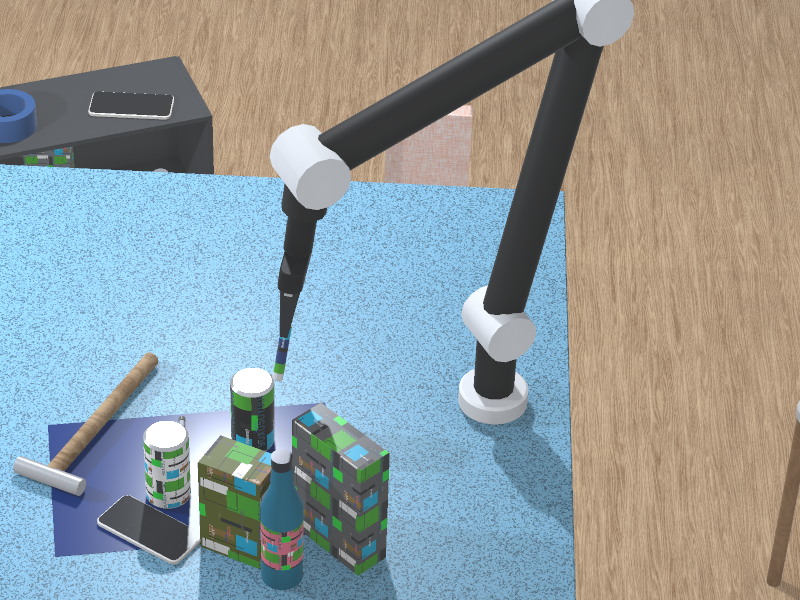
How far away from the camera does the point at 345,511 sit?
10.589 ft

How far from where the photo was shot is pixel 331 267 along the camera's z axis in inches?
151.03

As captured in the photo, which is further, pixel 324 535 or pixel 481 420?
pixel 481 420

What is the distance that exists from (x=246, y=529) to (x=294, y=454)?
12.6 cm

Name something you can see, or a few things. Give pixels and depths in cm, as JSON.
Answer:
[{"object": "box", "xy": [341, 487], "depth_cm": 320.7}, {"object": "can", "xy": [252, 408], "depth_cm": 341.1}]

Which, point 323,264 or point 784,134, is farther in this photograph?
point 784,134

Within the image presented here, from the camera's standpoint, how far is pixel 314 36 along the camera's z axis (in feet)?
19.52

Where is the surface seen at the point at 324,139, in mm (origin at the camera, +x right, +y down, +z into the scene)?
(-102, -218, 3104)

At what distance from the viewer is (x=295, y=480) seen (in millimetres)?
3295

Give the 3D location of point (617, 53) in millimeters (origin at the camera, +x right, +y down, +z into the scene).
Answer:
(564, -639, 5928)

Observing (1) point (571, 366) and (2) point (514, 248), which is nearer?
(2) point (514, 248)

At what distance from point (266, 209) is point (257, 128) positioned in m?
1.68

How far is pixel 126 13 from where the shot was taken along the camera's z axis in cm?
600.8

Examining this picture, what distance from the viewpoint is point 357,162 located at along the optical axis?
3.12 meters

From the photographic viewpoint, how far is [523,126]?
5.66 metres

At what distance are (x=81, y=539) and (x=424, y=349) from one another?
67.2 centimetres

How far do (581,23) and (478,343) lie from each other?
582 millimetres

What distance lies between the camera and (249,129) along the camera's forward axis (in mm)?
5610
